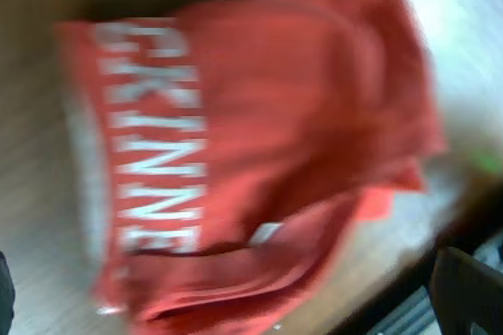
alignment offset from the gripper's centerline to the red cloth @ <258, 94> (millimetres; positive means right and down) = [19, 23]
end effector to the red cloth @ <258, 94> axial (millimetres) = 157
